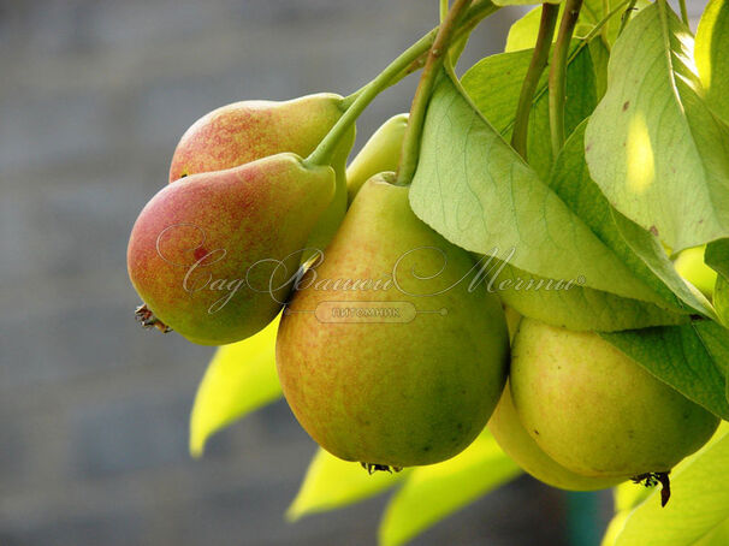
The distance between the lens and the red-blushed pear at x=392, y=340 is 15.6 inches.
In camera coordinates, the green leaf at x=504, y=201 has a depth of 15.5 inches.
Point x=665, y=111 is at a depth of 15.3 inches.
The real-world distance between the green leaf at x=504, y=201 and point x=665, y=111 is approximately 2.0 inches.
